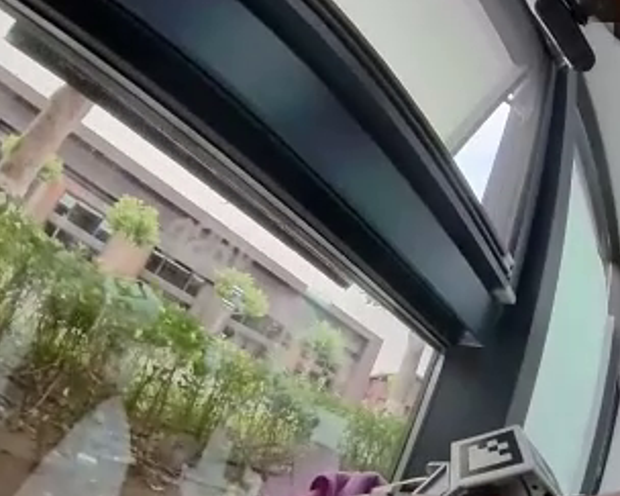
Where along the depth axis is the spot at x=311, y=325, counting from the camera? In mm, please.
314 millimeters
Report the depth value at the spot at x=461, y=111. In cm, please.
70.3 centimeters
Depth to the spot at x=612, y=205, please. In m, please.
1.511 meters
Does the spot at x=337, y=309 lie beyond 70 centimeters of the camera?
no
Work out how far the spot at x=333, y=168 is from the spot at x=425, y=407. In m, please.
0.321 meters
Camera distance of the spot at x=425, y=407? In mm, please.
352 millimeters
